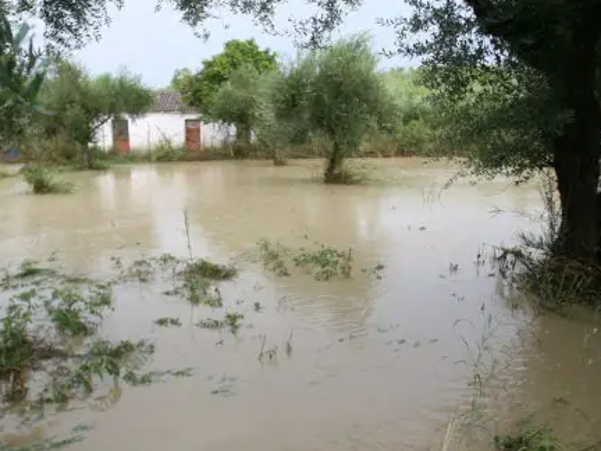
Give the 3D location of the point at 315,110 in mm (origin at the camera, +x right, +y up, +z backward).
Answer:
(464, 3693, -20312)

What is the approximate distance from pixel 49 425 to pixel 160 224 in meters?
9.01

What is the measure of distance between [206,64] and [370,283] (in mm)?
34055

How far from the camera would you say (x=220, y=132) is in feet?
110

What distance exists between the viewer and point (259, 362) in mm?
5974

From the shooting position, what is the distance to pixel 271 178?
23.0 metres

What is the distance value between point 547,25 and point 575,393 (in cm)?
358

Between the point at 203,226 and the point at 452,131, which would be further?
the point at 203,226

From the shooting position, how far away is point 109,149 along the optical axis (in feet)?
111

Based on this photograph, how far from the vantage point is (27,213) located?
15.1 metres

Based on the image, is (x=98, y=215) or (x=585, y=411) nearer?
(x=585, y=411)

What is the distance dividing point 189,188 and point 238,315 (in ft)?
45.2

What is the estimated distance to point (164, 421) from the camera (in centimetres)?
482

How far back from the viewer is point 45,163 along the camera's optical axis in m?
26.6

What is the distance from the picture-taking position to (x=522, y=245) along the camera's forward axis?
9.80 metres

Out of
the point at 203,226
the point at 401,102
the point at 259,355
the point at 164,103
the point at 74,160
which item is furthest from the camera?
the point at 164,103

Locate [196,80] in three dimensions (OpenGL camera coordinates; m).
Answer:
(-6.64, 9.30, -40.27)

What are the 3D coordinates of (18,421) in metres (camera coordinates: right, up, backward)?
(-2.16, -1.50, -4.77)

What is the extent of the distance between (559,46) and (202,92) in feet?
109

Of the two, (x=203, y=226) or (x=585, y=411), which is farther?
(x=203, y=226)

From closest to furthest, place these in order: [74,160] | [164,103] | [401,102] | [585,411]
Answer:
[585,411] → [401,102] → [74,160] → [164,103]

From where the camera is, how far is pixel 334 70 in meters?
19.6

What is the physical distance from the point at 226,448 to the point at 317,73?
16944mm
